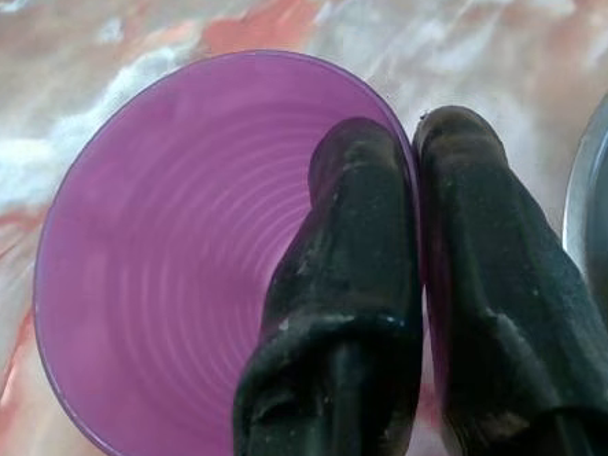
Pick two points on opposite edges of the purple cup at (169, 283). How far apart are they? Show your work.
Real size ~ 7.8 cm
Edge pixels: (93, 441), (282, 52)
Size in the image = sqrt((282 - 93)**2 + (441 - 52)**2) = 432 px
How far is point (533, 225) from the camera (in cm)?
6.7
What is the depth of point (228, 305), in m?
0.130
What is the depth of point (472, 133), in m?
0.089
